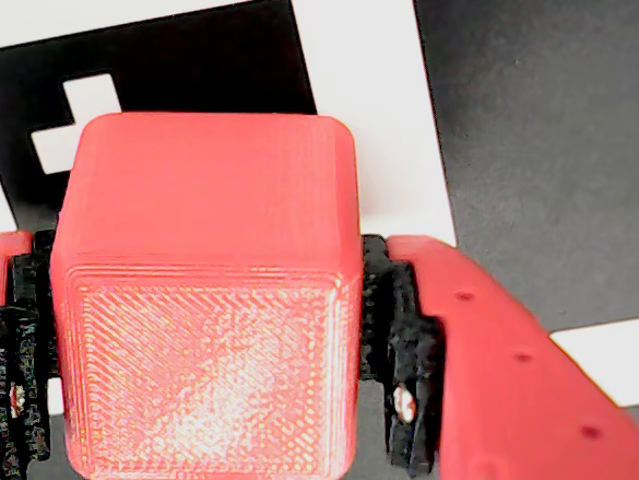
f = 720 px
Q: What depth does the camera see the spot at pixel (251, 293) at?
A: 9.7 cm
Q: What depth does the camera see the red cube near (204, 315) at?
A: 9.9 cm
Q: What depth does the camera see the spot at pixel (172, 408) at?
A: 10.4 cm
